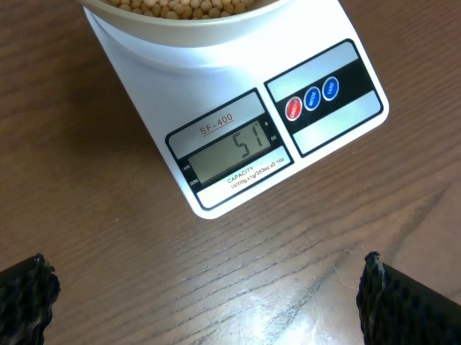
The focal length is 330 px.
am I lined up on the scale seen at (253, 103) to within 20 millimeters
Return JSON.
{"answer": false}

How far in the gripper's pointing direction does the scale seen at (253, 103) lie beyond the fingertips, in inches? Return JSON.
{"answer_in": 5.5}

